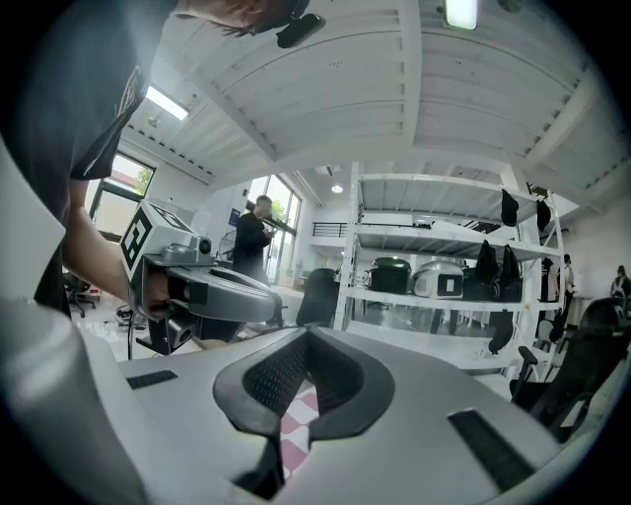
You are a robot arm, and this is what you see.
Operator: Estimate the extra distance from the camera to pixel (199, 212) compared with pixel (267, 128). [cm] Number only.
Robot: 90
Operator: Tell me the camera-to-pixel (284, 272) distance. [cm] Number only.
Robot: 599
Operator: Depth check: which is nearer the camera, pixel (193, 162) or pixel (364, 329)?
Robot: pixel (364, 329)
